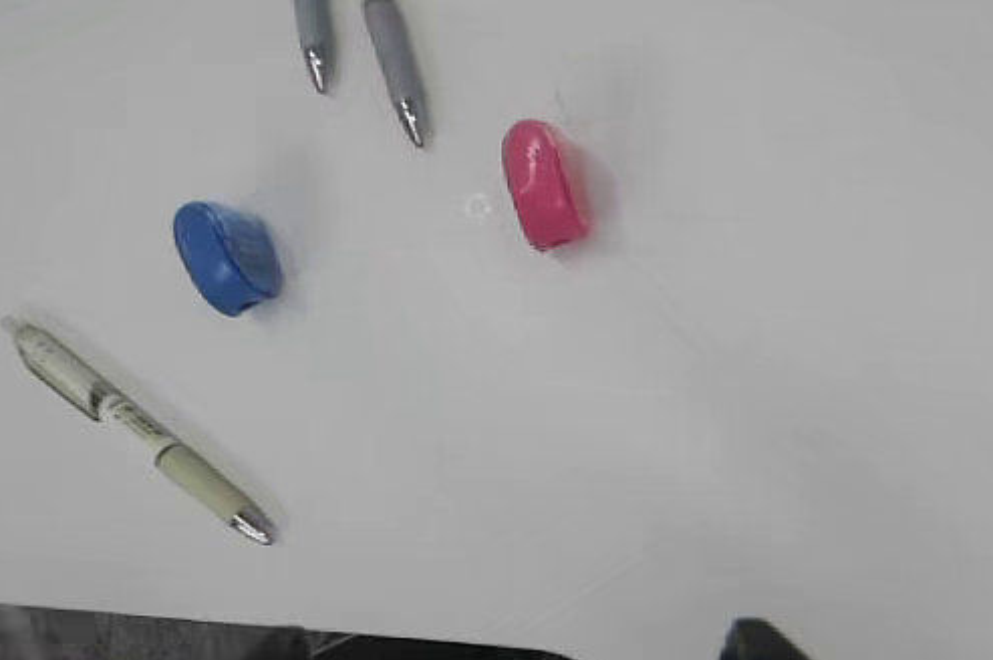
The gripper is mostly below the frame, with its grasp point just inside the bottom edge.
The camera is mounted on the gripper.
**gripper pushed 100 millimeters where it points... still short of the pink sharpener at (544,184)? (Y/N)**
Y

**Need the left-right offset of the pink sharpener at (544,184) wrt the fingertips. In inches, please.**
Laterally, the pink sharpener at (544,184) lies away from the gripper tips by 0.6 inches right.

